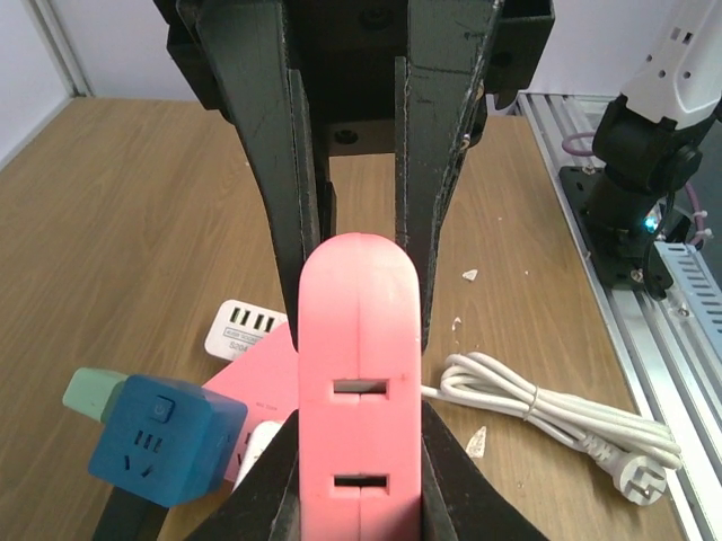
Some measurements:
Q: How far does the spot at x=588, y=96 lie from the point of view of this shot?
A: 71.2 cm
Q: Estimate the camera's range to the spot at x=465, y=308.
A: 42.6 cm
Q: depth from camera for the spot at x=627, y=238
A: 47.4 cm
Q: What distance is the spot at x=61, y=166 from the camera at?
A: 56.8 cm
